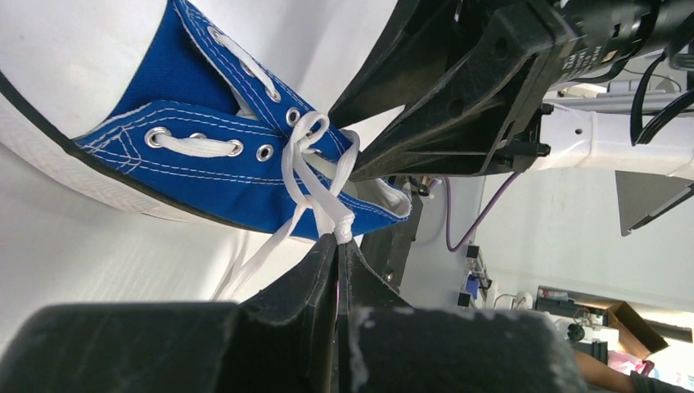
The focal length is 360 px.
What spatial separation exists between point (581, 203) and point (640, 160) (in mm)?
2245

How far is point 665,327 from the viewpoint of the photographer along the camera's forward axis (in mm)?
2009

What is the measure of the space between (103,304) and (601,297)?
2.60 m

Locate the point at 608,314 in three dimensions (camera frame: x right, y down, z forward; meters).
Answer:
(1.459, 0.648, 1.997)

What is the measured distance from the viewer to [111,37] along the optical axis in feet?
0.39

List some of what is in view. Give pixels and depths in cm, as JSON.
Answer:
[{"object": "shoe", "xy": [196, 176], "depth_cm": 15.9}]

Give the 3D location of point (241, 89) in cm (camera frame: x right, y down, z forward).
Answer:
(-4.9, -4.9, 15.7)

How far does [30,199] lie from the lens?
13.4cm

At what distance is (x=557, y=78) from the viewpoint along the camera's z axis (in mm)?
165

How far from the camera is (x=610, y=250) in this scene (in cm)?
212.2

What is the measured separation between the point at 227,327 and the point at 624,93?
816 mm

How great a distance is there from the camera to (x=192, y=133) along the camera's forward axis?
14.8 cm

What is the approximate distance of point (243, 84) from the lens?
157mm

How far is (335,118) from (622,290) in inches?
97.79

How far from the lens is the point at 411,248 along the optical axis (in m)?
0.51

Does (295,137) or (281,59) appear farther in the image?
(281,59)

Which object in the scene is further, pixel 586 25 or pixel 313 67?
pixel 313 67

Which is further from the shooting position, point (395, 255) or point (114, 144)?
point (395, 255)
